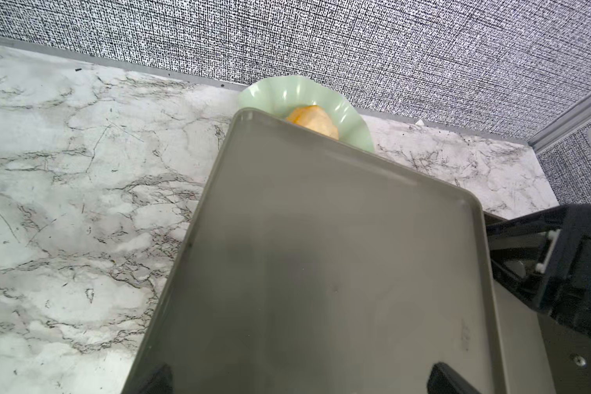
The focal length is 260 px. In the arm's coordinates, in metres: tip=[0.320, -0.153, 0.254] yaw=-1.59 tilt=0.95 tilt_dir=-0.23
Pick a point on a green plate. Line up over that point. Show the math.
Green plate: at (273, 96)
Going straight down, the gripper lands at: (271, 370)
Offset right in the image: about 0.022 m
Offset up in the image: about 0.363 m
Image right, in the arm's axes = (cos(yaw), sin(yaw)) = (cos(-1.59), sin(-1.59)) = (-0.019, -1.000)
Image up, in the arm's axes = (-sin(yaw), cos(yaw)) = (1.000, -0.019)
Move = offset right * image right + offset up * image up = 0.022 * (-0.019, -1.000) + 0.363 * (1.000, -0.019) = (0.363, -0.029) m
Target = tip + move = (0.320, -0.153) + (0.363, -0.029) = (0.683, -0.182) m
Length of the move = sqrt(0.363^2 + (-0.029)^2) = 0.364 m
Already lined up (within 0.02 m)? 0.364 >= 0.02, so no
